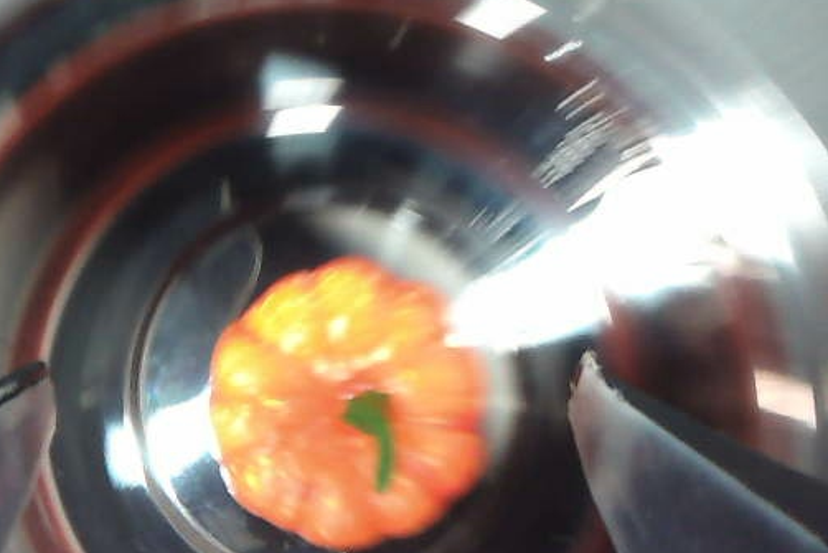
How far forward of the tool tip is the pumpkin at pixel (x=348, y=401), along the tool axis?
Approx. 45 mm.
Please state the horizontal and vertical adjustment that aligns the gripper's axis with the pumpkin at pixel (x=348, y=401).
Right by 9 mm, down by 34 mm.
